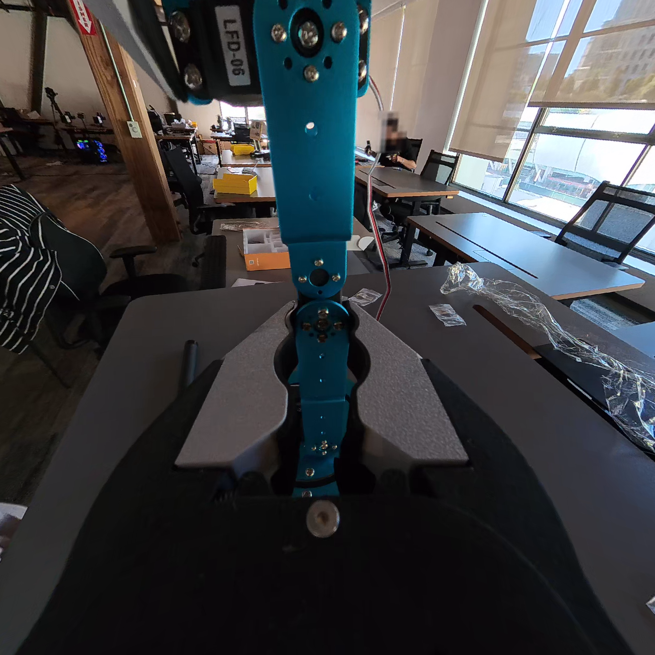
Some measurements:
the spot at pixel (108, 93) or the spot at pixel (19, 347) nearer camera ... the spot at pixel (19, 347)
distance between the spot at pixel (108, 93) and the spot at pixel (237, 481) ... 11.8 feet
the spot at pixel (642, 144) depth ... 8.1 feet
farther from lens, the spot at pixel (81, 198) or the spot at pixel (384, 451) ... the spot at pixel (81, 198)
